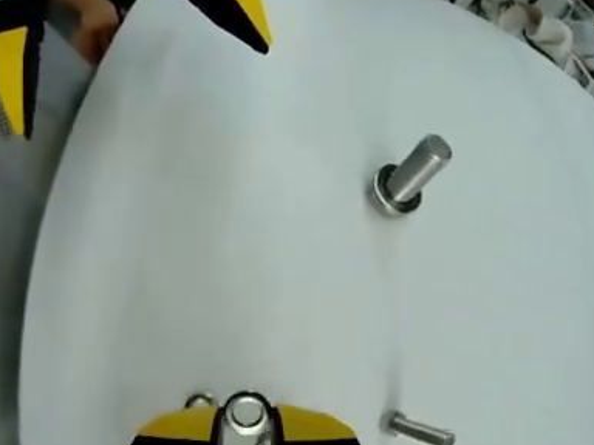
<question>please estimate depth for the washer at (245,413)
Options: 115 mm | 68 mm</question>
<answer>115 mm</answer>
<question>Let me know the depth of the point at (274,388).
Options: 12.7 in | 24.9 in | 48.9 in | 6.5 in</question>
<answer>6.5 in</answer>
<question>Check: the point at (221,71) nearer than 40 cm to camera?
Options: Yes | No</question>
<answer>Yes</answer>
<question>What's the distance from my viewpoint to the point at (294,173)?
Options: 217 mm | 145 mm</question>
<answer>217 mm</answer>
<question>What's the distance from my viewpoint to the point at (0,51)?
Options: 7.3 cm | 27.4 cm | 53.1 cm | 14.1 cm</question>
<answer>7.3 cm</answer>
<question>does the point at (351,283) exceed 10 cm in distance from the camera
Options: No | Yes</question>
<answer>Yes</answer>
